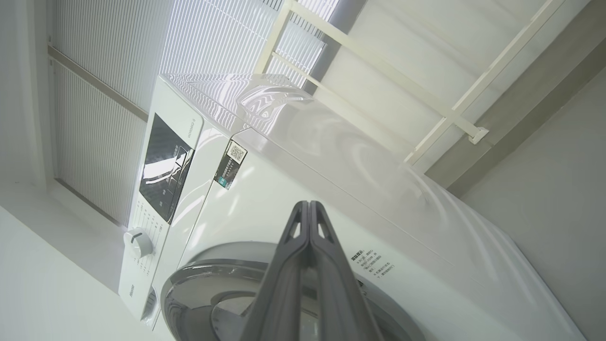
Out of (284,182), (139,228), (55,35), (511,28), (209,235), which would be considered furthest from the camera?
(55,35)

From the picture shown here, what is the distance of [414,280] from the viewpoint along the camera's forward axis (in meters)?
0.26

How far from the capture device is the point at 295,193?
0.862 ft

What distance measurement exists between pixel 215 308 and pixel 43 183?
212.9 cm

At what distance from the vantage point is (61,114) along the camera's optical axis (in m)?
1.50

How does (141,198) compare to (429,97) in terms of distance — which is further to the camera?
(429,97)

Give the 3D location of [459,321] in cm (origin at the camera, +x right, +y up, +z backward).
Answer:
(18.3, -17.7, -26.4)

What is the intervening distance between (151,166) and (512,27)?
3.824 feet

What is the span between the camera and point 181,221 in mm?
355

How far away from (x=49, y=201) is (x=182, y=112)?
2.13m

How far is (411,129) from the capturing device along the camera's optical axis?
3.234 feet

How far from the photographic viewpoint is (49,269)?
1.22 m

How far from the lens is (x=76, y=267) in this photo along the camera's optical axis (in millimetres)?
1313

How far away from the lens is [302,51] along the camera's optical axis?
97.7 centimetres

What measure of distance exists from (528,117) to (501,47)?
0.899 ft

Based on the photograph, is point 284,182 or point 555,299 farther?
point 555,299

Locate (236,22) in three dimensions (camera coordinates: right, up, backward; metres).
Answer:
(-0.311, 0.689, -1.076)

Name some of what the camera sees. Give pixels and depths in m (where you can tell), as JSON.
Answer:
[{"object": "washing machine", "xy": [378, 180]}, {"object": "slatted blinds", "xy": [213, 38], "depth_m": 1.134}]
